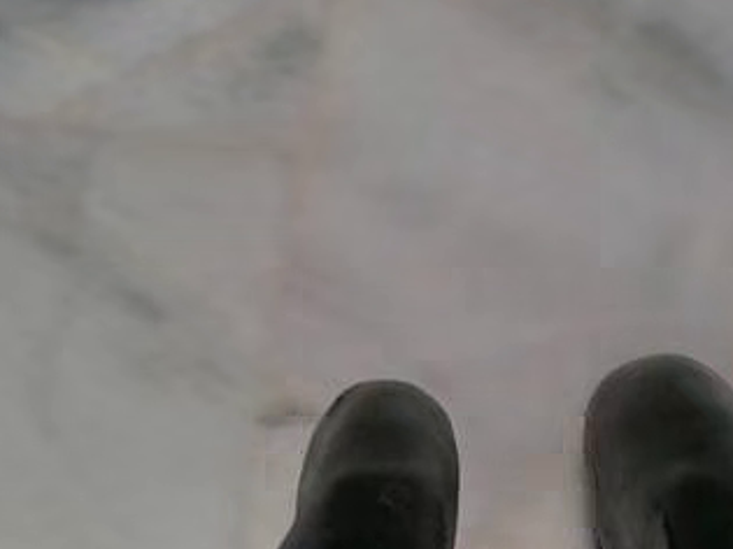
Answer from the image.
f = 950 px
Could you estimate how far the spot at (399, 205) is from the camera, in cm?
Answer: That's 64.5 centimetres.
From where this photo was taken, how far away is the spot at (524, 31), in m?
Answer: The camera is 0.632 metres from the spot at (524, 31).
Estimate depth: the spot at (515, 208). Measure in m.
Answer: 0.627 metres or so.
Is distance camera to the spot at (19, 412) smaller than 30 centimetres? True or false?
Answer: False.
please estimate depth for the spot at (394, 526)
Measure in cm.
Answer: 6.7 centimetres from the camera.
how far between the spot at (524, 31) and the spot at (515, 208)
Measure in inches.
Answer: Just about 4.6 inches.
